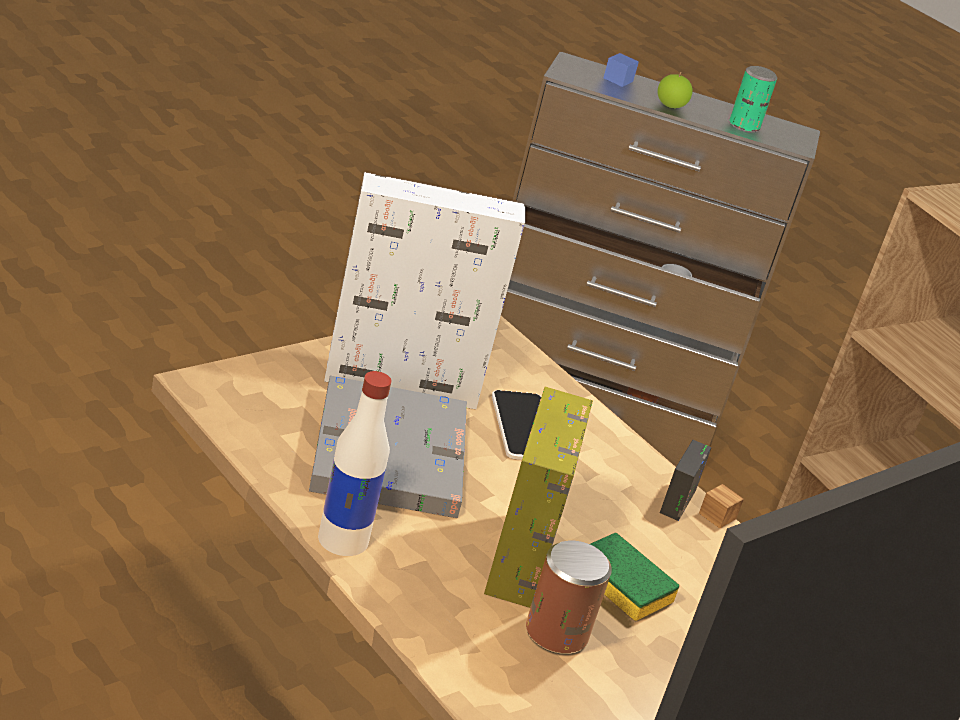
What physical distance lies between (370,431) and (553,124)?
169.5 centimetres

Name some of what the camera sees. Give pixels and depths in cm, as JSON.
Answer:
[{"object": "box", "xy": [685, 480], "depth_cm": 203.6}]

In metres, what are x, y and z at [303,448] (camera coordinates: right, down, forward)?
(-0.221, 0.111, 2.027)

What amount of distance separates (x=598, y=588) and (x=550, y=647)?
0.10 metres

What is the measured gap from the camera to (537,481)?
69.85 inches

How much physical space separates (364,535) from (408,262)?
380mm

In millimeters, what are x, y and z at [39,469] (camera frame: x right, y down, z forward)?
(-844, 210, 3097)

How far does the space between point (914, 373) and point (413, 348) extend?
115.8 cm

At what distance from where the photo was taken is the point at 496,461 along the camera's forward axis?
82.34 inches

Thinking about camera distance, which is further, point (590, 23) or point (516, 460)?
point (590, 23)

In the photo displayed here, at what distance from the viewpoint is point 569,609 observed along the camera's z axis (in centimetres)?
177.2

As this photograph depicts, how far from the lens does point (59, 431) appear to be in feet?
10.52

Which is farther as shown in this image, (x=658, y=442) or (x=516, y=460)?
(x=658, y=442)

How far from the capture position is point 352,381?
6.969 feet

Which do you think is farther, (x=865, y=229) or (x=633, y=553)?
(x=865, y=229)

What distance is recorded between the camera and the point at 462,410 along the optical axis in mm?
2122

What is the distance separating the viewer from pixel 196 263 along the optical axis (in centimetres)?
384.2

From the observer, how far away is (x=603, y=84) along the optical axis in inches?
132.32
